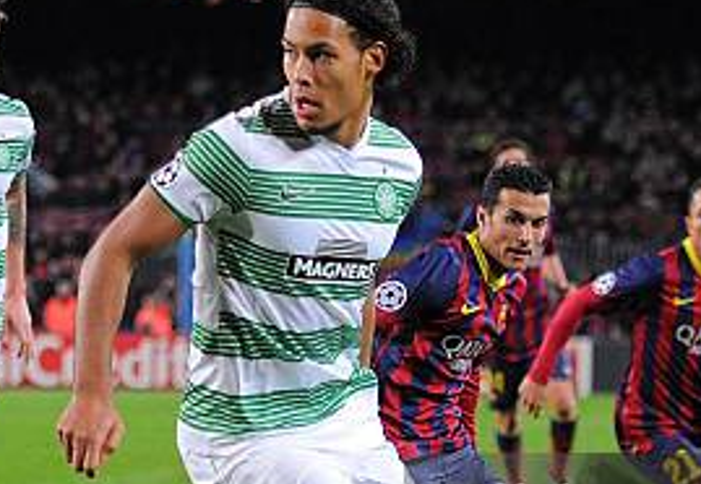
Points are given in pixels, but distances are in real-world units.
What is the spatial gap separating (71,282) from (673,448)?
2318 cm

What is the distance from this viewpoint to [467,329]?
9.60m

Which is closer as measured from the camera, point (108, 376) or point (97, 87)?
point (108, 376)

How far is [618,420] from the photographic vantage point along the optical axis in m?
12.6

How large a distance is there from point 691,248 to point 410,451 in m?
3.46

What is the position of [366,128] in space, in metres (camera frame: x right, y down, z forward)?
(0.04, -0.28, 6.89)

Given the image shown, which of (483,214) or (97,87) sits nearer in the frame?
(483,214)

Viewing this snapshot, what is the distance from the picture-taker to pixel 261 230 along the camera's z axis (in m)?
6.65

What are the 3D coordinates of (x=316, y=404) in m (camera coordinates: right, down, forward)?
(-0.08, 0.39, 6.80)

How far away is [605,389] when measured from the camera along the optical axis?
112ft

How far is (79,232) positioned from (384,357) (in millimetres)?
27821

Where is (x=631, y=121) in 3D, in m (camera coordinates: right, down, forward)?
(4.23, -1.82, 42.57)

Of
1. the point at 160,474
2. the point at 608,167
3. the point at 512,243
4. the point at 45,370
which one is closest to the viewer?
the point at 512,243

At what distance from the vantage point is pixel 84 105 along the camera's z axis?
44034mm

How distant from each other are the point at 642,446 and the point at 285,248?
6064mm

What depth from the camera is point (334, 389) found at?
686 cm

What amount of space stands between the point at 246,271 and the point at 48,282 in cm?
2882

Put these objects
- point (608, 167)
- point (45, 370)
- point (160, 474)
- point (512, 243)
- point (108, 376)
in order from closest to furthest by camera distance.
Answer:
point (108, 376)
point (512, 243)
point (160, 474)
point (45, 370)
point (608, 167)

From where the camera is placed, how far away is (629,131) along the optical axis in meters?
42.3

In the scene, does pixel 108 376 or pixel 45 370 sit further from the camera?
pixel 45 370

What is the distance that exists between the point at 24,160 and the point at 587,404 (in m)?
20.9

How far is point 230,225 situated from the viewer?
668 centimetres

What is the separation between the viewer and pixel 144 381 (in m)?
34.2
